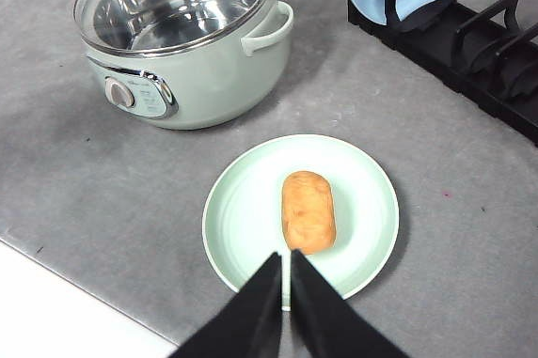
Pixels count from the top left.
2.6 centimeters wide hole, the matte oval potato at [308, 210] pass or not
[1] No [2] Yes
1

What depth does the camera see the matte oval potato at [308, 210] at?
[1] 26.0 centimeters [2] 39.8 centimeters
2

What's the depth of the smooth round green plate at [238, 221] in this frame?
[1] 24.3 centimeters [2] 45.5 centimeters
2

